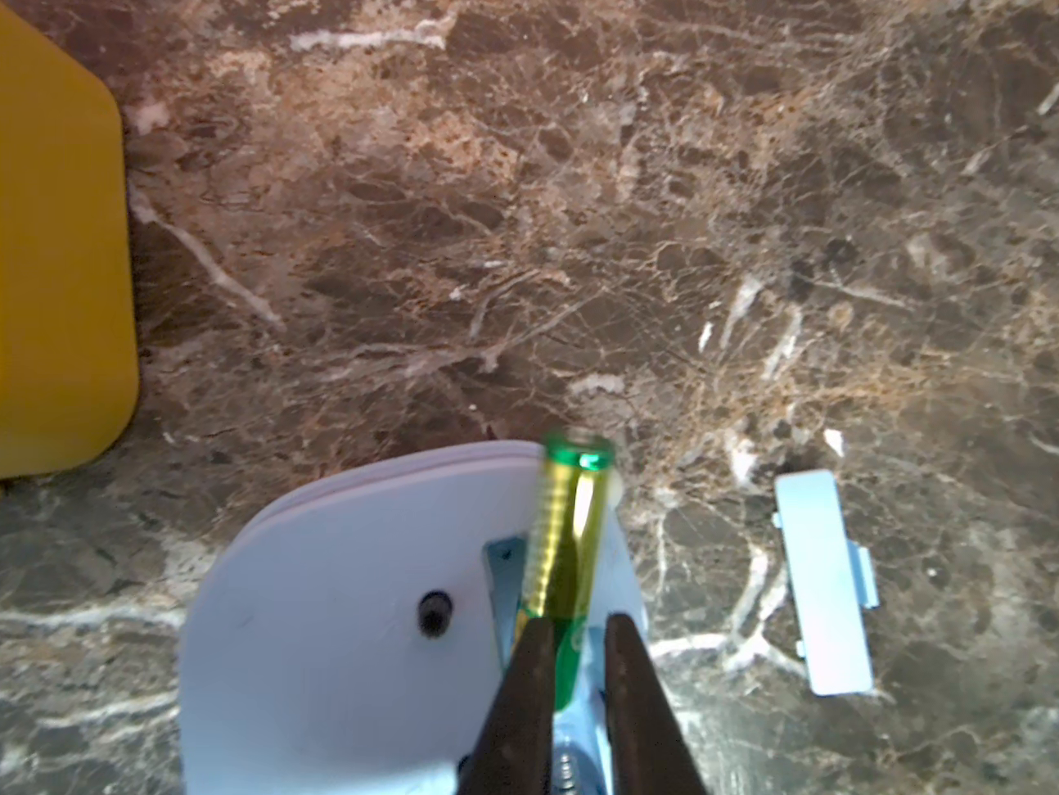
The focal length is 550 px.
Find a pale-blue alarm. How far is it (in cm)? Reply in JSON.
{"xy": [329, 621], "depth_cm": 10.4}
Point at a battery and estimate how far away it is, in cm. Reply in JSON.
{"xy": [562, 536], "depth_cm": 9.9}
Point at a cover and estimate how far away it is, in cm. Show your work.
Location: (824, 580)
Opposite edges: (792, 590), (875, 576)
Span in the image = √((875 − 792)² + (590 − 576)²) = 84 px
Actual span ≈ 2.3 cm
Distance from the camera = focal length × actual span ÷ span in the image = 550 × 2.3 ÷ 84 = 15.1 cm
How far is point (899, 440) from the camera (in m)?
0.172
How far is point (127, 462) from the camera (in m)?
0.137
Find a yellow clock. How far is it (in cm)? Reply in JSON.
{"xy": [50, 239], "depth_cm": 11.5}
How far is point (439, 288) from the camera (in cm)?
15.4
